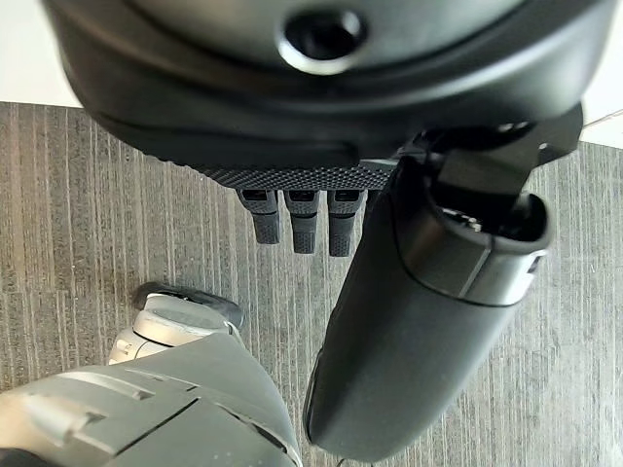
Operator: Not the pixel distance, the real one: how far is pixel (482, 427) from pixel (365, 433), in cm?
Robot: About 95.0 cm, straight-line.
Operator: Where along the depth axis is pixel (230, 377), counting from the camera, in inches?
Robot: Estimated at 7.6 in.
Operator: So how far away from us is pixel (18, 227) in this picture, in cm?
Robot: It's about 51.0 cm away.
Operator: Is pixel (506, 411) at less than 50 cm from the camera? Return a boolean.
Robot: False
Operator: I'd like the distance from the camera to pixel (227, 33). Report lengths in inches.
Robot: Its depth is about 1.6 in.
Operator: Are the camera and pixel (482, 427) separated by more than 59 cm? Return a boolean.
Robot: True
